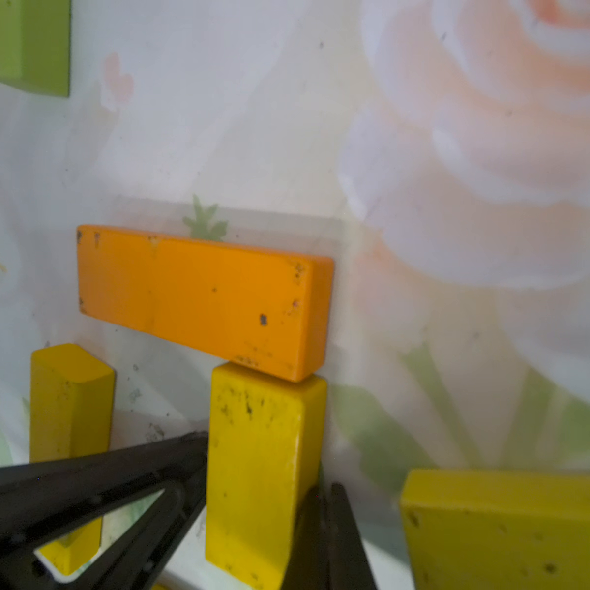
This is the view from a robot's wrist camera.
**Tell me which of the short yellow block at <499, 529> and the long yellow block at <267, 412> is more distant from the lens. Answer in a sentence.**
For the short yellow block at <499, 529> versus the long yellow block at <267, 412>, the deeper object is the long yellow block.

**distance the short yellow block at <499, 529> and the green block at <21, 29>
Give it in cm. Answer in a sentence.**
Measured point to point, the short yellow block at <499, 529> and the green block at <21, 29> are 19 centimetres apart.

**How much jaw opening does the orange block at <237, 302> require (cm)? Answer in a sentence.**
The orange block at <237, 302> is roughly 3 centimetres across.

